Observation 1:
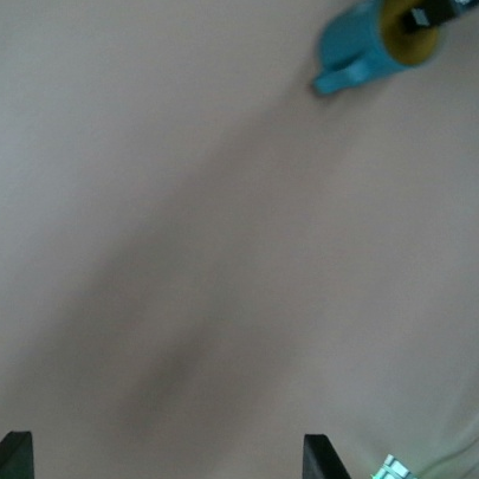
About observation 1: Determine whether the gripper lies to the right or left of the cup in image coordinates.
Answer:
left
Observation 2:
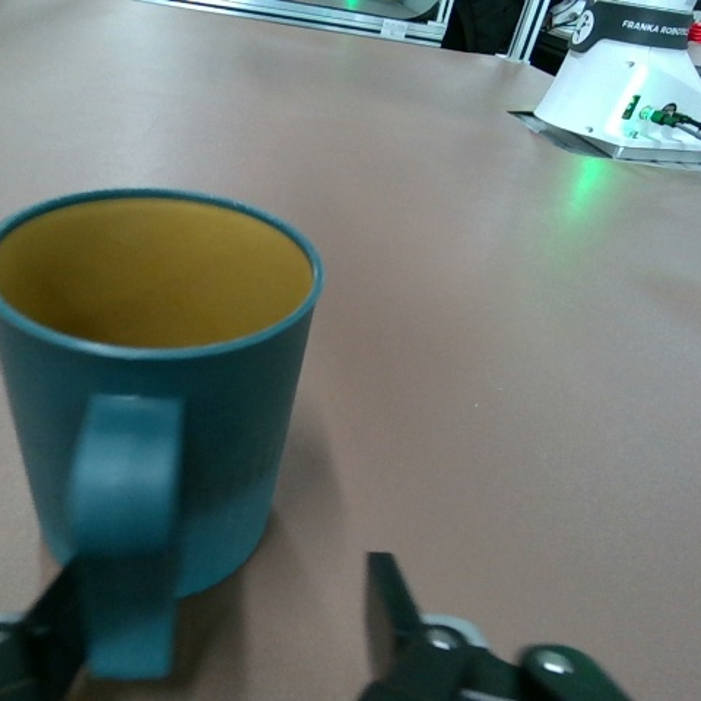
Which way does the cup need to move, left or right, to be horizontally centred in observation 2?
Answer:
right
